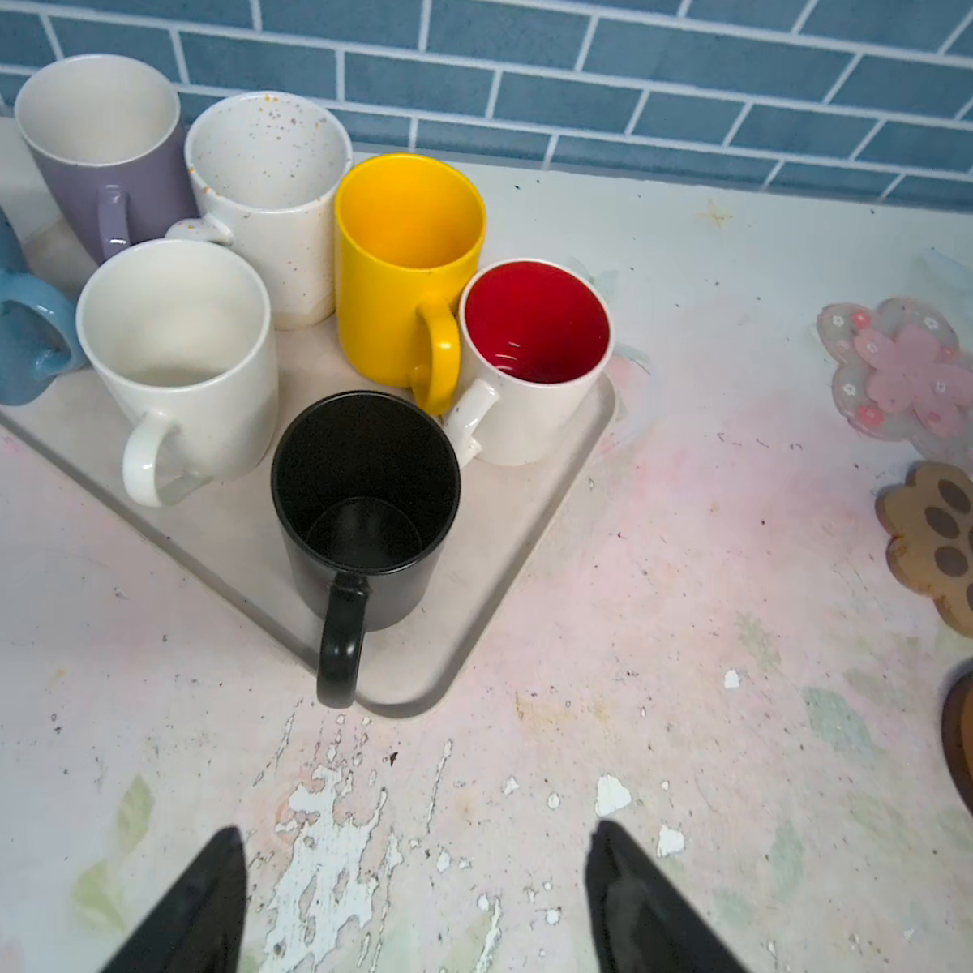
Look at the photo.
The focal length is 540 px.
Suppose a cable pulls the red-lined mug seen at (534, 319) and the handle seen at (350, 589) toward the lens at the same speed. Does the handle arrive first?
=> Yes.
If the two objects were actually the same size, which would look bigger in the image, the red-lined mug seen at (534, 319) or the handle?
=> The handle.
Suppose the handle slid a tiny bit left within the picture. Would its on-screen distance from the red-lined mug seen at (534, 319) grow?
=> Yes.
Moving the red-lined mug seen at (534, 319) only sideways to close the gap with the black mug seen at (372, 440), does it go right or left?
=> Left.
